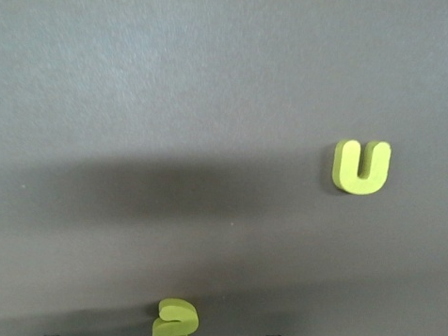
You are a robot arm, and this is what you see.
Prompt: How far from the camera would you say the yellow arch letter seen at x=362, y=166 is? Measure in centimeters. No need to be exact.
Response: around 17 cm

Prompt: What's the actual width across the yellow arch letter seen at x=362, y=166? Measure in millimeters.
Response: around 25 mm

